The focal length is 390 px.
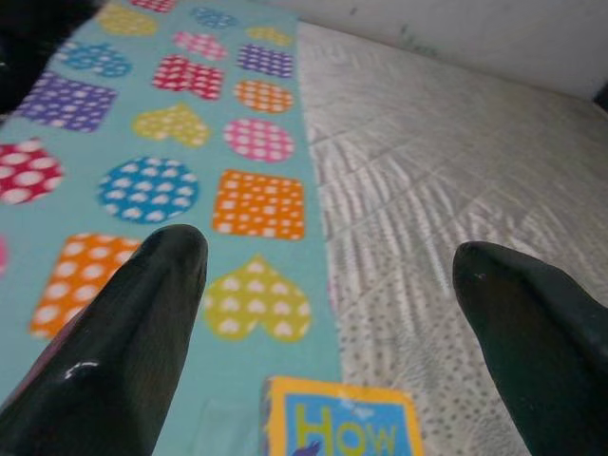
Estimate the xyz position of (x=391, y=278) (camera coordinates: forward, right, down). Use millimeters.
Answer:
(569, 122, 72)

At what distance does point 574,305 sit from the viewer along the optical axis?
0.214 ft

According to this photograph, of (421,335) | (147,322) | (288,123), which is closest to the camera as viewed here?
(147,322)

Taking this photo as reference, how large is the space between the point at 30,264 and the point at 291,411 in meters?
0.331

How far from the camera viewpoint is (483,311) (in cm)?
8.7

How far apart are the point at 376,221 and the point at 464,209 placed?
21.1cm

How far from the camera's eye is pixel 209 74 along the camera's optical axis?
0.826m

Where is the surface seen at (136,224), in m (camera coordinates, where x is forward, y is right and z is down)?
(0.510, -0.230, -0.007)

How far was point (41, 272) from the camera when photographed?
426 mm

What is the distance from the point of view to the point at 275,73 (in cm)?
92.1

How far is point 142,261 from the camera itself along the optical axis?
7.7 cm

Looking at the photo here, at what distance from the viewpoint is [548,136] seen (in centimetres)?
114.8

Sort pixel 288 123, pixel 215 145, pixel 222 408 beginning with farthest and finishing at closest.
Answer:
pixel 288 123 → pixel 215 145 → pixel 222 408

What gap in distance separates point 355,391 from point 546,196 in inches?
28.35

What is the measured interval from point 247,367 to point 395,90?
0.890 m

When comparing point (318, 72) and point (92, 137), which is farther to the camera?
point (318, 72)

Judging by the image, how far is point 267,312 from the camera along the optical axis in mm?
470

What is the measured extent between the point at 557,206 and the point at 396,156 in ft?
1.264

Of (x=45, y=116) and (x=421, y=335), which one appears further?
(x=45, y=116)

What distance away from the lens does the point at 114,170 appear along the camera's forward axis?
22.19 inches

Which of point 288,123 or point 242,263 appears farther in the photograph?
point 288,123

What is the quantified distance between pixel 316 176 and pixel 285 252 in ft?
0.659

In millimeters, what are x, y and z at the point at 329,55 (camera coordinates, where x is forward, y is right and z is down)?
(1103, 57, -503)
